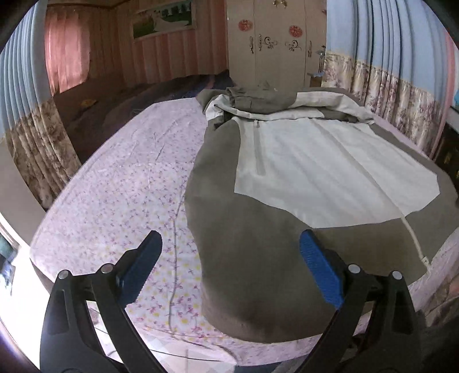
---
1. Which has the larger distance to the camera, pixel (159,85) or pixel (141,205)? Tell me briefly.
Pixel (159,85) lies farther out.
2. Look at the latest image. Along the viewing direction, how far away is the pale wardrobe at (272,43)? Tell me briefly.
The camera is 1.941 m from the pale wardrobe at (272,43).
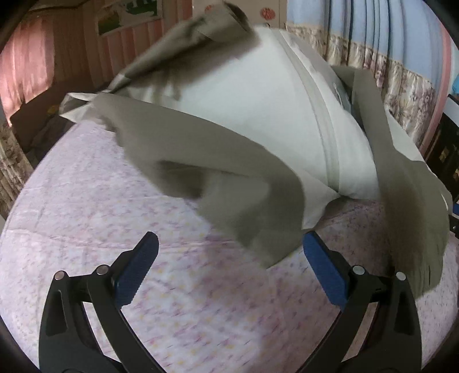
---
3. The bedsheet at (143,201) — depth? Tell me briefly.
Maybe 0.173 m.
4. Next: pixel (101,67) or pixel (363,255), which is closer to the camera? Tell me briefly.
Pixel (363,255) is the nearer one.
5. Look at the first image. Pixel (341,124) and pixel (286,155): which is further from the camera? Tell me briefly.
pixel (341,124)
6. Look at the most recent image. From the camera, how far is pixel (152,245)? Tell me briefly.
Its depth is about 0.093 m.
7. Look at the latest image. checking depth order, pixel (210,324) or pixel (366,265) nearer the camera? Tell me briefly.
Pixel (210,324).
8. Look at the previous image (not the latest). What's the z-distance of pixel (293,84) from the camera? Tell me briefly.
Maybe 2.351 m.
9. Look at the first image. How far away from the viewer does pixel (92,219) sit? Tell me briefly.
Approximately 0.186 m.
